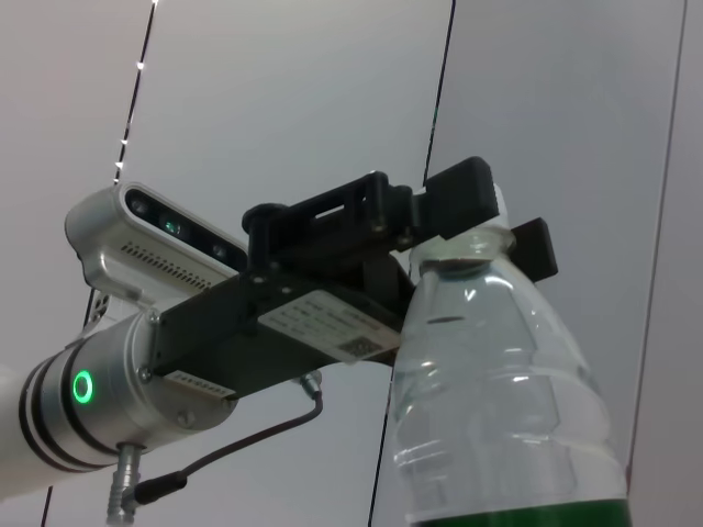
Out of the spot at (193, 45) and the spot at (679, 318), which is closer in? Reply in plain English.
Of the spot at (193, 45) and the spot at (679, 318), the lower depth value goes to the spot at (679, 318).

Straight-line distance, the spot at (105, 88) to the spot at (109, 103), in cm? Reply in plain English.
Straight-line distance, the spot at (105, 88) to the spot at (109, 103): 1.8 cm.

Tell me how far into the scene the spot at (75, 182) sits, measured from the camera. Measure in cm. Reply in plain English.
Seen from the camera, the spot at (75, 182) lies at a depth of 76.8 cm.

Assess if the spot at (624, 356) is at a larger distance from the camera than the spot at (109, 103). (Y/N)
N

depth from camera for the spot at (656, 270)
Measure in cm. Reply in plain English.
The spot at (656, 270) sits 58.1 cm from the camera.

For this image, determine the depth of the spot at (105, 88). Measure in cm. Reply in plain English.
From the lens, the spot at (105, 88) is about 78.2 cm away.

